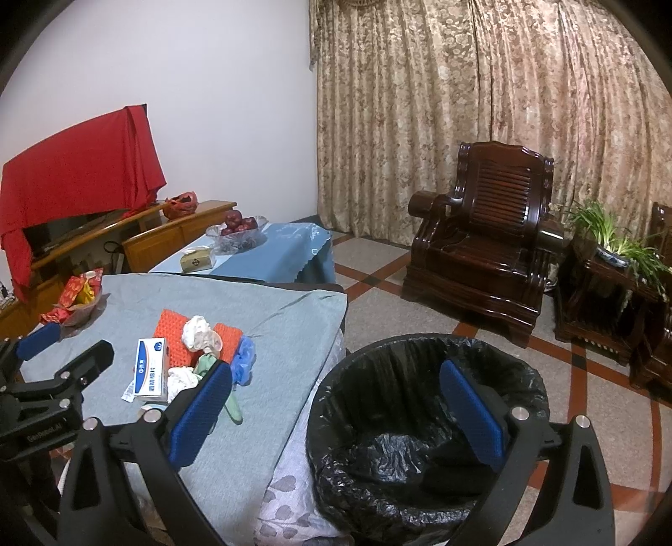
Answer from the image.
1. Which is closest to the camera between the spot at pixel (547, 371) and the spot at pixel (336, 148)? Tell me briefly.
It looks like the spot at pixel (547, 371) is nearer.
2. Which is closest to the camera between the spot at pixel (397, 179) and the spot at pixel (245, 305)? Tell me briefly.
It looks like the spot at pixel (245, 305) is nearer.
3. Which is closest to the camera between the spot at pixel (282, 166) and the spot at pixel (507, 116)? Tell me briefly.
It looks like the spot at pixel (507, 116) is nearer.
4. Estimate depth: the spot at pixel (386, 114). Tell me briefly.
Maybe 1.88 meters.
